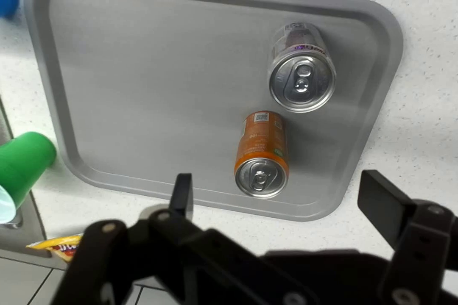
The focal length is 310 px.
**Question:** Teleop here, how wide is the orange can at 261,148 so I can set the jaws? No need to be exact.
**Answer:** 5cm

**Question:** Of the orange can at 261,148 and the silver can at 302,70, which one is farther from the camera?
**Answer:** The orange can

**Question:** depth from camera for the packet
No need to be exact.
**Answer:** 59cm

**Question:** I'd like the distance from the camera to the square code. No need to be exact.
**Answer:** 37cm

